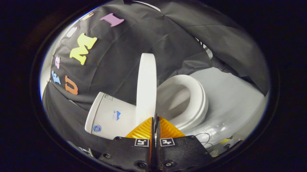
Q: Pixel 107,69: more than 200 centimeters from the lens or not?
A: Nope.
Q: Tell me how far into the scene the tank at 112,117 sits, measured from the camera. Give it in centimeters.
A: 40 centimeters.
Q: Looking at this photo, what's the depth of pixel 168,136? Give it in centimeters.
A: 8 centimeters.
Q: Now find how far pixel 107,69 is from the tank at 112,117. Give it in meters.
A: 0.68 meters.
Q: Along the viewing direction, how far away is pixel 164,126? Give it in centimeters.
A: 10 centimeters.
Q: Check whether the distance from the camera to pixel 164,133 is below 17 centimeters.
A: Yep.
